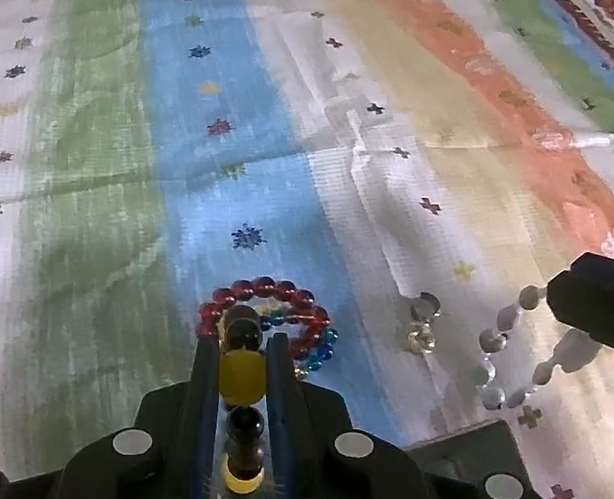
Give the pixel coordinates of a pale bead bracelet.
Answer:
(512, 361)

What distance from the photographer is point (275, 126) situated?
400 mm

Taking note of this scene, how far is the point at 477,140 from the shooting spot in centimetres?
42.7

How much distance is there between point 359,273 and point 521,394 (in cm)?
13.6

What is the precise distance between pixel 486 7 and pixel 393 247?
49.8cm

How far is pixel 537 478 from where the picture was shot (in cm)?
25.1

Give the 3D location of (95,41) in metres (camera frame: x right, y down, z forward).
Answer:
(-0.215, -0.217, 0.442)

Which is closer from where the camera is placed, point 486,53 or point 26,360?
point 26,360

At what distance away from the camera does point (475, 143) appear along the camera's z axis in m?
0.423

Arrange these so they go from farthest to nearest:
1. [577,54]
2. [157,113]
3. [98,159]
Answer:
[577,54], [157,113], [98,159]

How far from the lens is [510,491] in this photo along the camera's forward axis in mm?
71

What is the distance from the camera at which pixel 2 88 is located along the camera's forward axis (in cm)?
38.3

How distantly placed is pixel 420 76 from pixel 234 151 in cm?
22.6

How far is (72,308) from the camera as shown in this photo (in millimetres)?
279

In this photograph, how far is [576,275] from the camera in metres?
0.151

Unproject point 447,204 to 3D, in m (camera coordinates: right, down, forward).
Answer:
(0.110, -0.034, 0.372)

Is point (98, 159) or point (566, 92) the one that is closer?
point (98, 159)

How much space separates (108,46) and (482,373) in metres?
0.447
